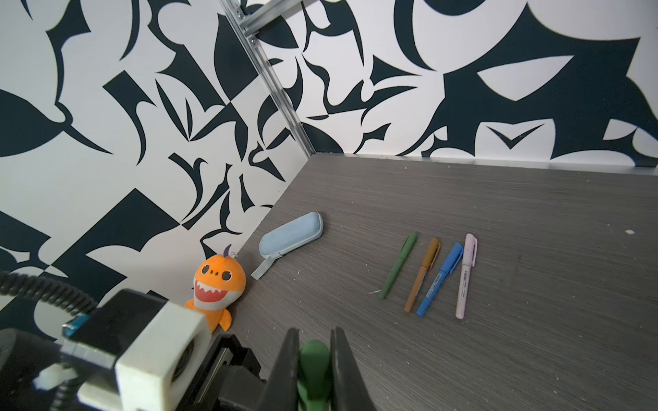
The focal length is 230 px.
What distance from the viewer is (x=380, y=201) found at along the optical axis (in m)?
0.566

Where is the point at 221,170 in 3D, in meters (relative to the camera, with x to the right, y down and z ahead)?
(-0.282, -0.101, 0.682)

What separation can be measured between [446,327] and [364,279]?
154 millimetres

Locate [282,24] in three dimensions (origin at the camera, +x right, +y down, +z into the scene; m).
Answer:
(-0.084, -0.424, 0.572)

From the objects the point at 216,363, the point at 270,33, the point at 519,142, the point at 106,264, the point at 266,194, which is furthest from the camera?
the point at 266,194

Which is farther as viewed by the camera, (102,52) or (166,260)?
(166,260)

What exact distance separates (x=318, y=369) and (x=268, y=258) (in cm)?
52.8

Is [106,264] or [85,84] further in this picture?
[106,264]

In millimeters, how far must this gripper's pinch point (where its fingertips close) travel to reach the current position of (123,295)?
94

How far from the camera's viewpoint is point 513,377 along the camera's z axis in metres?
0.284

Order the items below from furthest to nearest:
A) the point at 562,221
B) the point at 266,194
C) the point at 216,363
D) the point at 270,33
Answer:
the point at 266,194 → the point at 270,33 → the point at 562,221 → the point at 216,363

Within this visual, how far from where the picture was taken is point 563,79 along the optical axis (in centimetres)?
35.8

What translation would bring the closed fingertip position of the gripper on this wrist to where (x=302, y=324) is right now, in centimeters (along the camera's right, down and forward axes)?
(-2.9, 16.8, 36.5)

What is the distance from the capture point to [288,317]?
0.486 meters

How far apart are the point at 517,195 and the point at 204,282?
2.145 feet

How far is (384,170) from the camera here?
0.629 metres

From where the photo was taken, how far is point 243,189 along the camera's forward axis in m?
0.743

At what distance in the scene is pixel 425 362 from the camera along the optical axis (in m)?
0.334

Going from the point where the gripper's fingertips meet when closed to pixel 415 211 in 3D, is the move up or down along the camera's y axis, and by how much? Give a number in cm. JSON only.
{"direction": "up", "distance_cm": 4.2}

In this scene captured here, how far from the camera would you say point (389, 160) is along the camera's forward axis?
63.7cm

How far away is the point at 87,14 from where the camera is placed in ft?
1.445

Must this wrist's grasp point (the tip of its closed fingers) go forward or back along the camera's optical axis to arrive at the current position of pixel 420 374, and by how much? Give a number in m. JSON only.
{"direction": "forward", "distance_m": 0.232}

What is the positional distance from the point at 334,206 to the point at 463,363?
408 mm

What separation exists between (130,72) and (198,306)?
1.647ft

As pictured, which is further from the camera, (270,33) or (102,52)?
(270,33)

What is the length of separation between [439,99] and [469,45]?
0.104 metres

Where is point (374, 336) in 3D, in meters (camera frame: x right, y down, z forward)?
(0.097, 0.202, 0.387)
